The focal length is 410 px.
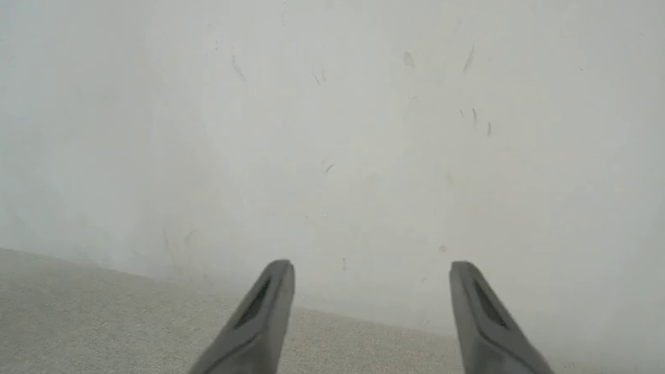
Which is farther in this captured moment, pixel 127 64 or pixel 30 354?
pixel 127 64

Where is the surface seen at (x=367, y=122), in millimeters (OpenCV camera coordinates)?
(40, -74, 478)

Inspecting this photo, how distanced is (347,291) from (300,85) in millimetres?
270

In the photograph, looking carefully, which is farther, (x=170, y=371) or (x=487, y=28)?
(x=487, y=28)

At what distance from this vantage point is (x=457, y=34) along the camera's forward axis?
426 millimetres

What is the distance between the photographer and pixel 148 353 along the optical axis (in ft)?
1.072

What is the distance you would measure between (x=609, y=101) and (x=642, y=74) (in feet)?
0.123

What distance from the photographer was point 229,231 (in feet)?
1.896

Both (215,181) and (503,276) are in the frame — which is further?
(215,181)

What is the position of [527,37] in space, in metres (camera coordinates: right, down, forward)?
(0.195, -0.150, 0.406)

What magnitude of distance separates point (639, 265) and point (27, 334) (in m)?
0.603

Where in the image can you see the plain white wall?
[426, 47]

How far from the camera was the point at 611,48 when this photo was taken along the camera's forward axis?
38.6 centimetres

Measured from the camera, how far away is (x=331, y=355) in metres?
0.345

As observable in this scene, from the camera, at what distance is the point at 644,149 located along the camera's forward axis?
1.307 feet

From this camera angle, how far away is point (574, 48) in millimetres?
396

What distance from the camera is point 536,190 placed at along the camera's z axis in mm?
442

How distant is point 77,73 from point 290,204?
1.071ft
